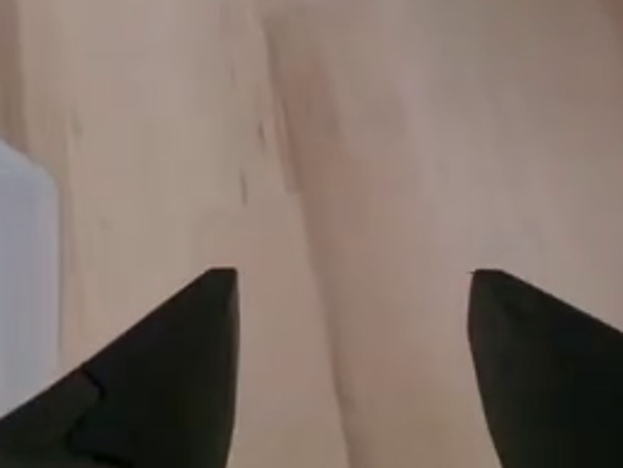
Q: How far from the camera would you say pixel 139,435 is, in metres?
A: Estimated at 0.065 m.
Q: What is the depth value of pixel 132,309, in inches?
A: The depth is 11.8 in.
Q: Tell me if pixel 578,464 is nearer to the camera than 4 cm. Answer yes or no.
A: no
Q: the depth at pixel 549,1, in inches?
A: Roughly 11.1 in from the viewpoint.
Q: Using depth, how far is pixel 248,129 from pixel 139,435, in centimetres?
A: ~24.2 cm
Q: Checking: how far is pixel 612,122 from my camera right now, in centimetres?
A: Depth: 26.8 cm.
